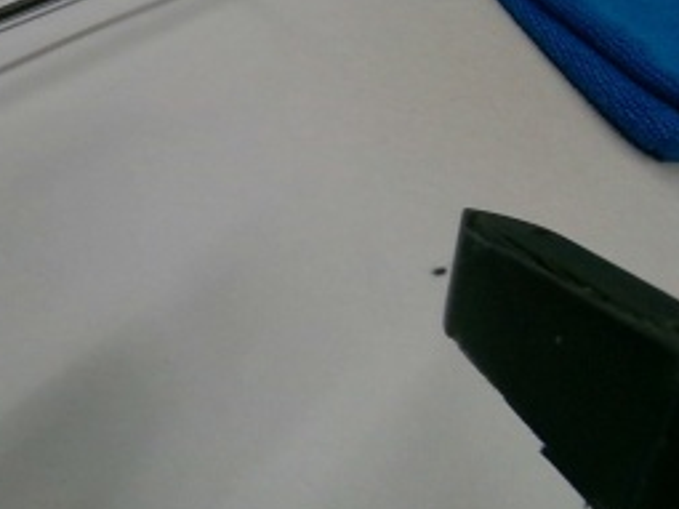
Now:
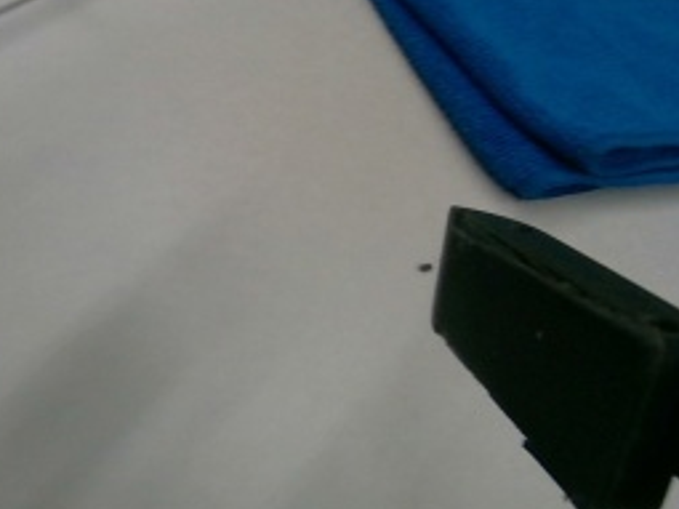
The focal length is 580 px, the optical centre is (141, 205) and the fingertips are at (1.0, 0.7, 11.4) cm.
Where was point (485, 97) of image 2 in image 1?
[622, 72]
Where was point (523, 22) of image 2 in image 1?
[648, 13]
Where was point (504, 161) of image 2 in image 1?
[645, 125]
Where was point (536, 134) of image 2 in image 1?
[677, 100]
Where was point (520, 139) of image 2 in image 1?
[660, 106]
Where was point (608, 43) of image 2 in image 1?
out of view
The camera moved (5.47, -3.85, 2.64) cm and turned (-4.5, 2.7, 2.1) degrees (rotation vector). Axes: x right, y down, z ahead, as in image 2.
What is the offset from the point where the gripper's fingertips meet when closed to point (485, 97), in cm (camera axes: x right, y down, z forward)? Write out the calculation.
In image 1: (622, 72)
Lens distortion: small
Without the rotation = (622, 72) rotated by (4.5, -2.7, -2.1) degrees = (582, 12)
Shift in x = 582 - 485 = 97 px
Pixels from centre = 582 - 141 = 441 px
Depth = (focal length * move right - pixels from centre * move ahead) / shift = (580 * 5.47 - 441 * 2.64) / 97 = (3172.6 - 1164.24) / 97 = 2008.36 / 97 = 20.7 cm
Right of the camera = (x - centre x) * depth / focal length = (485 - 141) * 20.7 / 580 = 12.3 cm
Down from the camera = (y - centre y) * depth / focal length = (97 - 205) * 20.7 / 580 = -3.9 cm
From the fingertips = (right, down, depth) - fingertips = (12.3, -3.9, 20.7) - (1.0, 0.7, 11.4) = (11.3, -4.6, 9.3) cm
Between the fingers? no
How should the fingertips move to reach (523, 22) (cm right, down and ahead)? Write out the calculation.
In image 1: (648, 13)
Lens distortion: small
Without the rotation = (648, 13) rotated by (4.5, -2.7, -2.1) degrees = (608, -48)
Shift in x = 608 - 523 = 85 px
Pixels from centre = 608 - 141 = 467 px
Depth = (focal length * move right - pixels from centre * move ahead) / shift = (580 * 5.47 - 467 * 2.64) / 85 = (3172.6 - 1232.88) / 85 = 1939.72 / 85 = 22.8 cm
Right of the camera ≈ 15.2 cm
Down from the camera ≈ -7.3 cm
From the fingertips = (right, down, depth) - fingertips = (15.2, -7.3, 22.8) - (1.0, 0.7, 11.4) = (14.2, -8.0, 11.4) cm
Between the fingers? no
